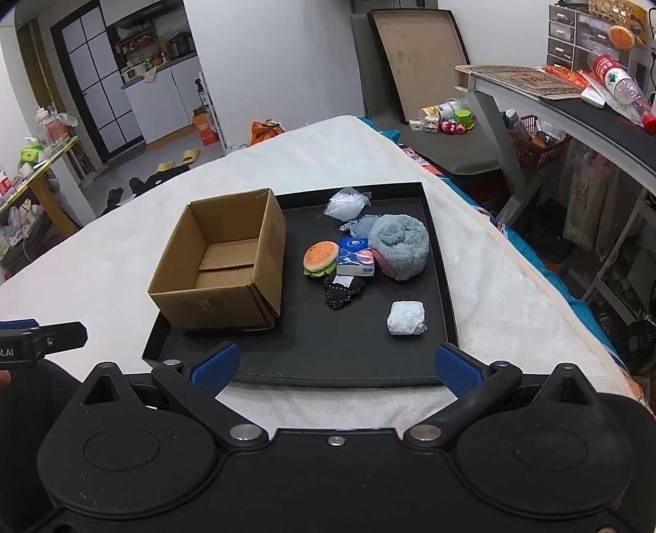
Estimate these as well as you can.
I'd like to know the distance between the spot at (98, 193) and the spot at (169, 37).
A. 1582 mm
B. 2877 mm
A
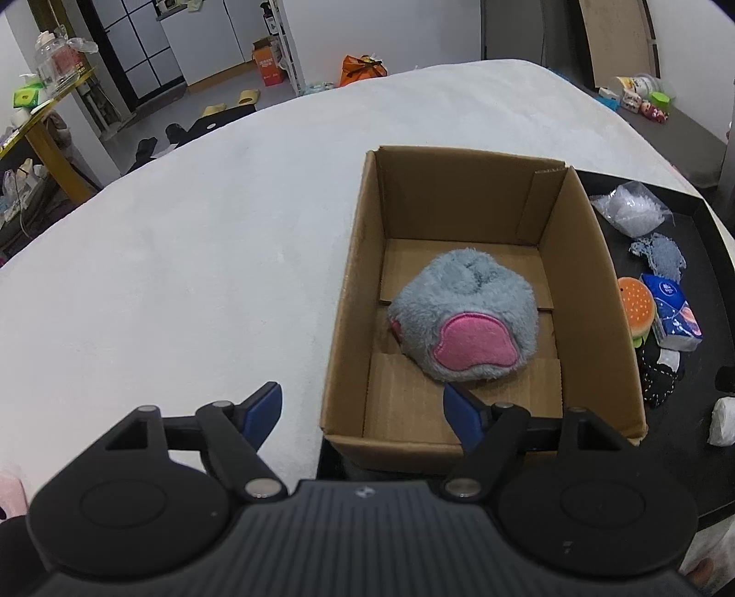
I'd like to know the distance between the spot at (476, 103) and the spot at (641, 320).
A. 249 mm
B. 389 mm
B
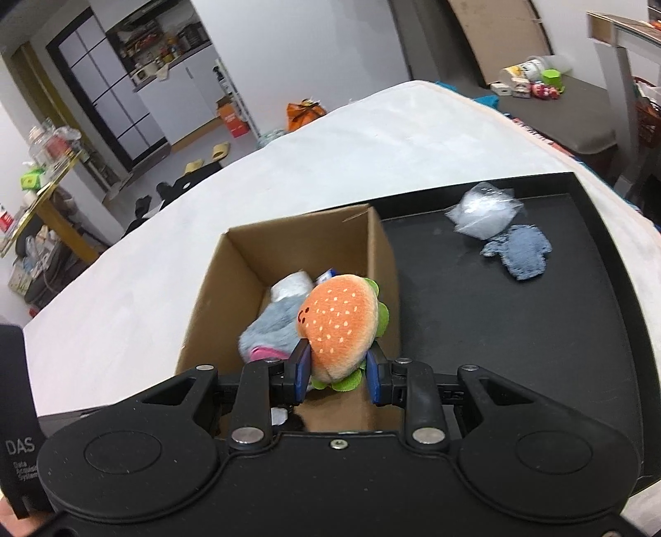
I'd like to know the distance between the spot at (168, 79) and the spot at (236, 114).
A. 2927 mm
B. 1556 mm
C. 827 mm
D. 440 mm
C
